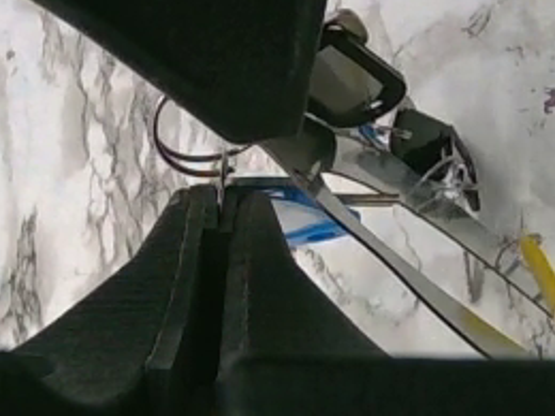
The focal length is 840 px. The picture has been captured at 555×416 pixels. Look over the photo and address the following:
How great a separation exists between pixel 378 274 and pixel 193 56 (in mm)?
239

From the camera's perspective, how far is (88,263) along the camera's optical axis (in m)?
0.435

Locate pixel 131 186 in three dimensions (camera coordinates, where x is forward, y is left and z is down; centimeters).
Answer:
(42.6, 7.4, -1.1)

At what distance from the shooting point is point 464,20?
33.8cm

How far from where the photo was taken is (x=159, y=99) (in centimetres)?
42.5

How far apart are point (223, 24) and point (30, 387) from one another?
0.082 metres

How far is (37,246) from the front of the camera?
45.8 centimetres

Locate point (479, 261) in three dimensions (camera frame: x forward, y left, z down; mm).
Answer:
(319, -75, 19)

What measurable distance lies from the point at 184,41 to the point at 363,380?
0.087 metres

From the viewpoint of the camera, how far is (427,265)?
1.093ft

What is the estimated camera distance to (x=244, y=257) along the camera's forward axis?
108 millimetres

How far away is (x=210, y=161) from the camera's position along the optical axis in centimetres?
39.1

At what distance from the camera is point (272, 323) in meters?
0.088

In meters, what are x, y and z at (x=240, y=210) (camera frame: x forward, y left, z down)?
(0.131, 0.006, 0.000)

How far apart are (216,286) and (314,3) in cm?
4.2

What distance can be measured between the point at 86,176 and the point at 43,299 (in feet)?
0.227

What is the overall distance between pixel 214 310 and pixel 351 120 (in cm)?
8.2

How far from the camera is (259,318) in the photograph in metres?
0.089
